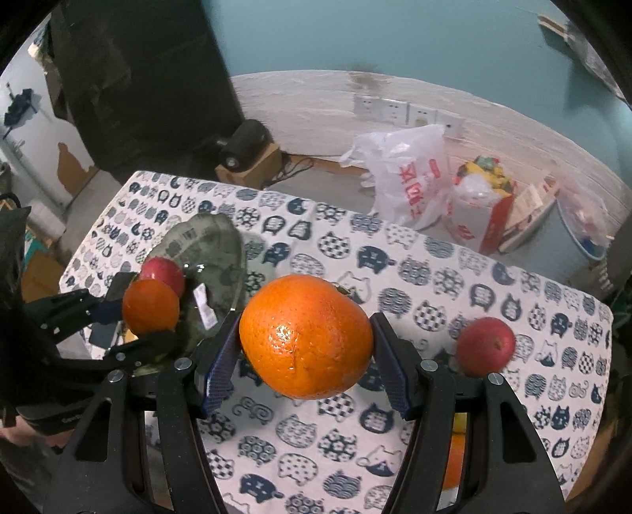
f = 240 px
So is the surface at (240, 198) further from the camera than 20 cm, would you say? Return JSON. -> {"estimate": true}
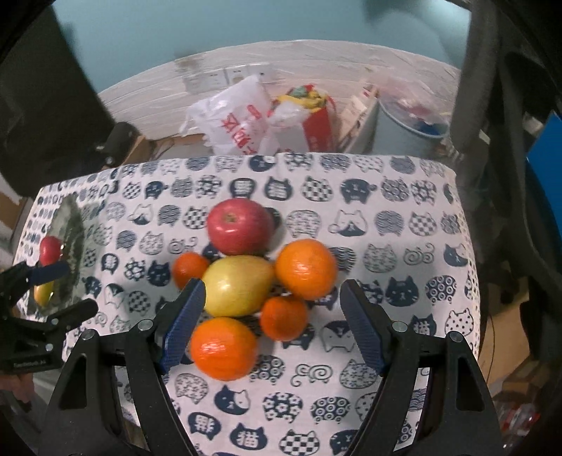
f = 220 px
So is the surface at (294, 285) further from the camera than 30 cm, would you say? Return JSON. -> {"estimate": false}
